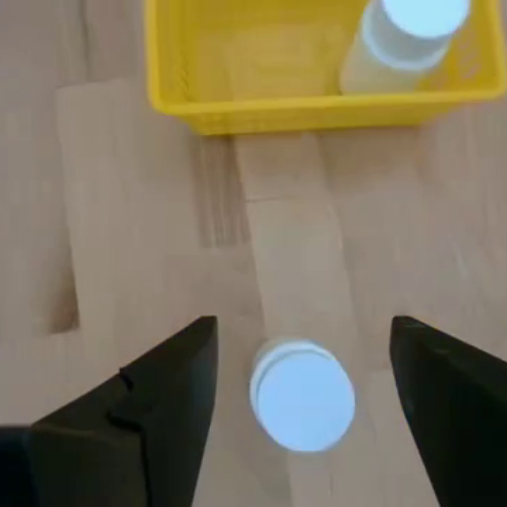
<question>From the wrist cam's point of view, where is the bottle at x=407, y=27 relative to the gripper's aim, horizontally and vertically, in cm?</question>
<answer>4.9 right; 7.7 up</answer>
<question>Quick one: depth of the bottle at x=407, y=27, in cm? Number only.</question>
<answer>18.2</answer>
